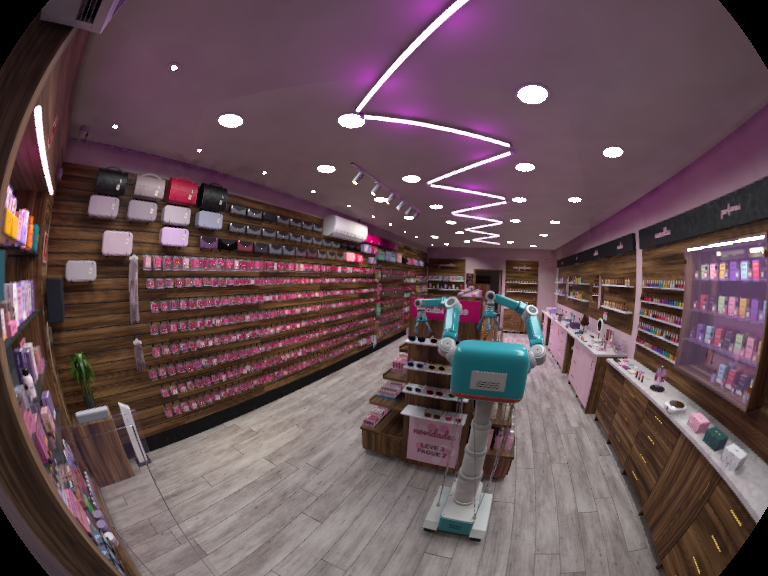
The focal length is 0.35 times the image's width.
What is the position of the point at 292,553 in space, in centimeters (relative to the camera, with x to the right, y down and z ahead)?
(-59.6, 172.9, 103.8)

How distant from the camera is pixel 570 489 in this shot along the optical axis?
1.45m

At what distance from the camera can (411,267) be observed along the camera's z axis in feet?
27.06

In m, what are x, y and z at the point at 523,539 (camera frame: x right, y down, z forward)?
(0.983, 1.772, 1.083)

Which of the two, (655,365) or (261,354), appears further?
(261,354)

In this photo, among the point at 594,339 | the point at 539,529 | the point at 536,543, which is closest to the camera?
the point at 536,543

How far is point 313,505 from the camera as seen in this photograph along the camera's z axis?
5.081 ft

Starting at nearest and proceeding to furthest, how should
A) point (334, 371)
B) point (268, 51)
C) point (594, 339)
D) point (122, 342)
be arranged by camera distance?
point (268, 51) < point (122, 342) < point (594, 339) < point (334, 371)

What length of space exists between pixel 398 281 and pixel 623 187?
19.286 ft

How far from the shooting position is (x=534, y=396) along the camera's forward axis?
3477mm

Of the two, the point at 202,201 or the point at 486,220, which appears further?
the point at 486,220

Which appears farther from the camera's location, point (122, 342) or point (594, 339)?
point (594, 339)

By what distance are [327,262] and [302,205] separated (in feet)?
3.51

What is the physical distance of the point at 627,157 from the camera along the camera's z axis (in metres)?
1.42

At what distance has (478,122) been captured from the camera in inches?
61.71

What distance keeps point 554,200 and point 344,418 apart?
401.6cm

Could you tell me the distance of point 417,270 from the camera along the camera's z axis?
8.81m

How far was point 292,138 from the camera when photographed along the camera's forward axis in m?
1.88

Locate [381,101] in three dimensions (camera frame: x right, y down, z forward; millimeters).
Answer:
(-16, -1197, 1419)

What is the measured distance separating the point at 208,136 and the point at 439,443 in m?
3.24

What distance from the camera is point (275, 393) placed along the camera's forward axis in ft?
10.95

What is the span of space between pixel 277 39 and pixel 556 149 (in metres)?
2.16

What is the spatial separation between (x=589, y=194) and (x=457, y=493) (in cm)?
348.6
